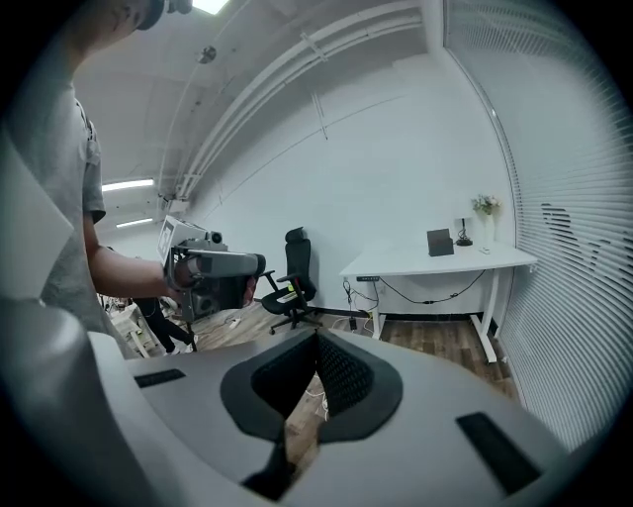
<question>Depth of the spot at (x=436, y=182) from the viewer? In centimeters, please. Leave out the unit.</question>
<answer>97</answer>
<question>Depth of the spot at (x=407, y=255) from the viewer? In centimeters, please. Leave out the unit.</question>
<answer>101</answer>
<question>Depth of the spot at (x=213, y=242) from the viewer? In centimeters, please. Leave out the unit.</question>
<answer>23</answer>
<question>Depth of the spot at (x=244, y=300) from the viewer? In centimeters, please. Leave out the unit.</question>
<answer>22</answer>
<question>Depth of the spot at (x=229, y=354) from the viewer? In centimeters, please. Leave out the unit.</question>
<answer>7</answer>
